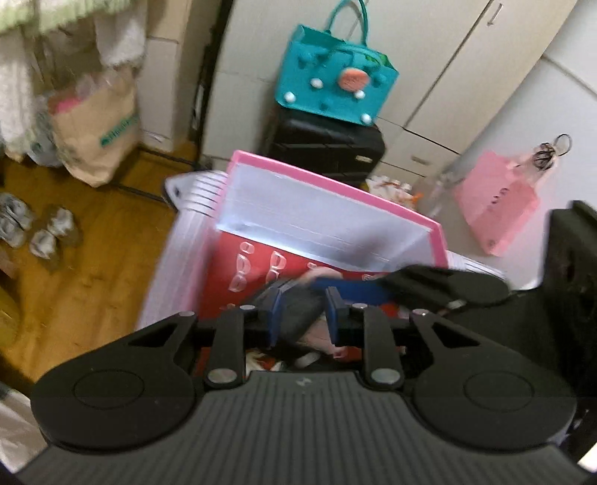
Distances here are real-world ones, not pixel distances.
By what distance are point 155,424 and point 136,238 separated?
3.368 feet

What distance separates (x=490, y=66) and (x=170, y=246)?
110.3 centimetres

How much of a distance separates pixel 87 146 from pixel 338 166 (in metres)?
0.791

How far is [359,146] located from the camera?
30.42 inches

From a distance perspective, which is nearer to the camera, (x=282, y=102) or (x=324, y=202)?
(x=324, y=202)

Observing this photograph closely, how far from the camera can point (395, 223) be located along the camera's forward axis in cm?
25.5

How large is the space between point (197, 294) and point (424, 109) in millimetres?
1000

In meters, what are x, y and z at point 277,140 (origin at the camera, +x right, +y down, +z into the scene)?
(-0.067, -0.246, 0.733)

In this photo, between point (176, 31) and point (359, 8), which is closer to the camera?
point (359, 8)

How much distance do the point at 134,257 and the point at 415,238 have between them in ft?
3.028

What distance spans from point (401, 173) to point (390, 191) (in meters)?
0.100

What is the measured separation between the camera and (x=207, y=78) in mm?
817

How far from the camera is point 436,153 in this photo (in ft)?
3.529

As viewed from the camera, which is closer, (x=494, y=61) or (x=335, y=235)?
(x=335, y=235)

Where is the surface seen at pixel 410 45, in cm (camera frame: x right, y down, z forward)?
(34.1, -58.3, 68.7)

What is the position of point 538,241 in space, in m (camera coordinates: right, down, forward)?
(0.757, 0.034, 0.650)

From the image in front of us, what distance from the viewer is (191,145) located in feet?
3.974

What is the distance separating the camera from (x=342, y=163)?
81.4 cm

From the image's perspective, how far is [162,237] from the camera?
0.935m

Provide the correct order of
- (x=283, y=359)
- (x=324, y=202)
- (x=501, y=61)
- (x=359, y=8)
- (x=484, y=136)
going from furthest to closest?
(x=484, y=136) → (x=501, y=61) → (x=359, y=8) → (x=324, y=202) → (x=283, y=359)

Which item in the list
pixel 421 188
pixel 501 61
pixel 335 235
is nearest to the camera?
pixel 335 235

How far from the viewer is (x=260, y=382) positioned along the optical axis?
0.057 m

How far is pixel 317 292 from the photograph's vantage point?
0.193m
